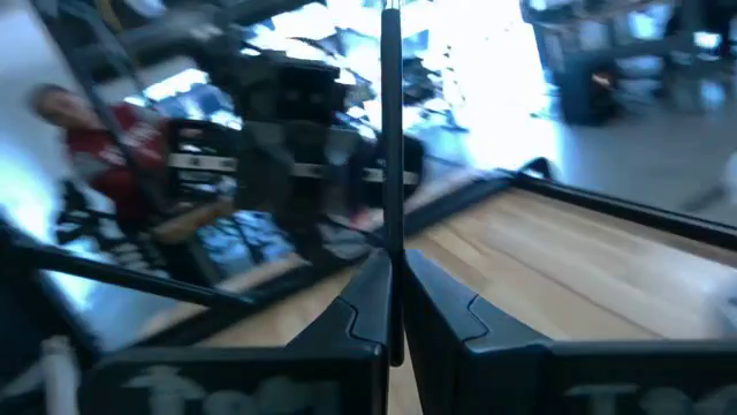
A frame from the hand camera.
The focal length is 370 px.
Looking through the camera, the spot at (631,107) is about 311.2 centimetres away.
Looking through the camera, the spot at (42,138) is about 314.5 centimetres away.
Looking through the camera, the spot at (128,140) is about 157.5 centimetres away.
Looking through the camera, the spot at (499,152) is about 334.1 centimetres away.
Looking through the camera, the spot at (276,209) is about 24.5 centimetres away.
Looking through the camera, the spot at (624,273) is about 38.4 centimetres away.
